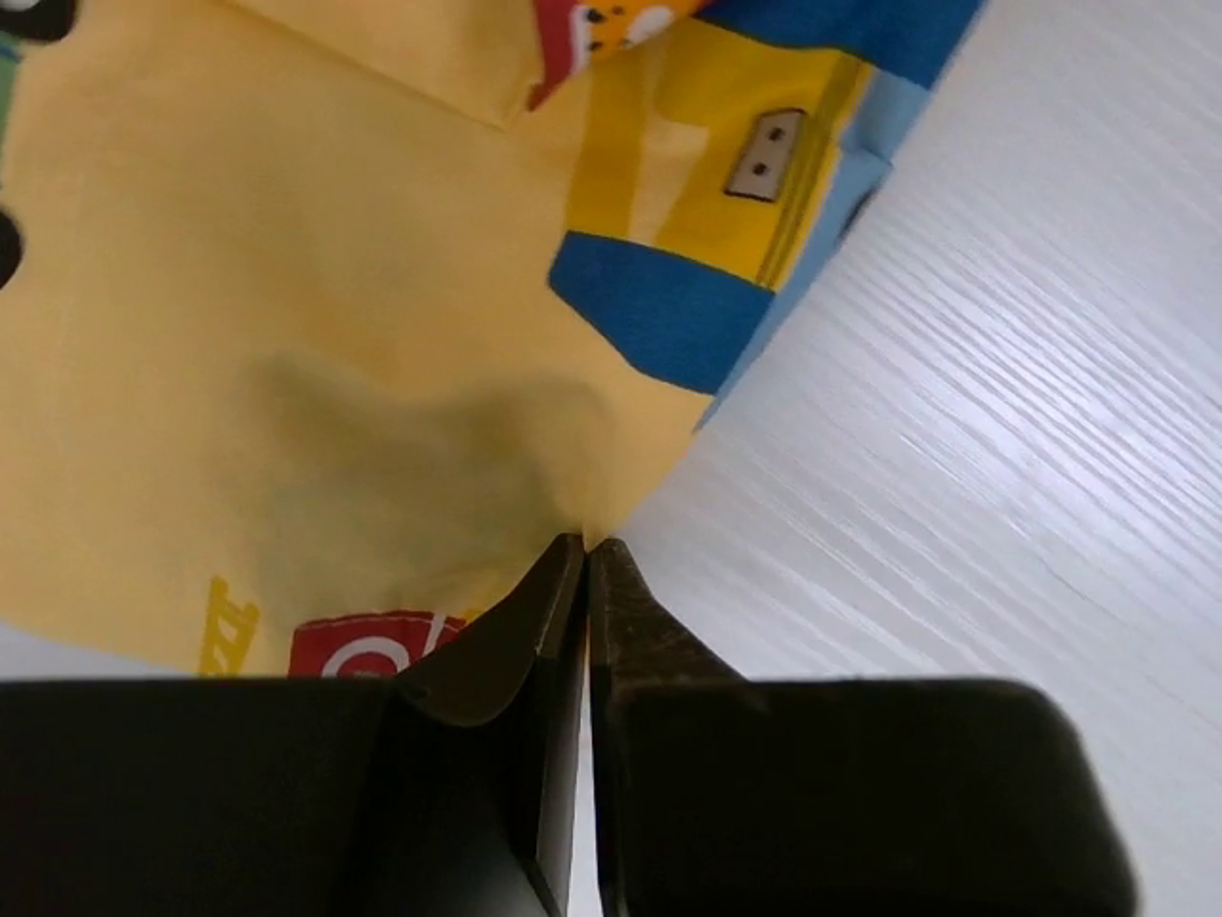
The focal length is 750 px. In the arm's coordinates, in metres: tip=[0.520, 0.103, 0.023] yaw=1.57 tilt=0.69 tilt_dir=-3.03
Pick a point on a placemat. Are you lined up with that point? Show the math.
Placemat: at (289, 344)
Where the gripper would land if it went straight down: (587, 550)
Gap right in the picture: about -0.053 m
Gap up in the picture: about 0.041 m
Picture right, in the arm's axes = (cos(yaw), sin(yaw)) = (cos(1.57), sin(1.57)) = (0.001, 1.000)
Picture up, in the arm's axes = (-sin(yaw), cos(yaw)) = (-1.000, 0.001)
Move = gap right * picture right + gap up * picture up = -0.053 * (0.001, 1.000) + 0.041 * (-1.000, 0.001) = (-0.041, -0.053) m
Goal = tip + move = (0.520, 0.103) + (-0.041, -0.053) = (0.479, 0.050) m
Distance to move = sqrt((-0.041)^2 + (-0.053)^2) = 0.067 m
Lined up (within 0.02 m)? 0.067 >= 0.02, so no
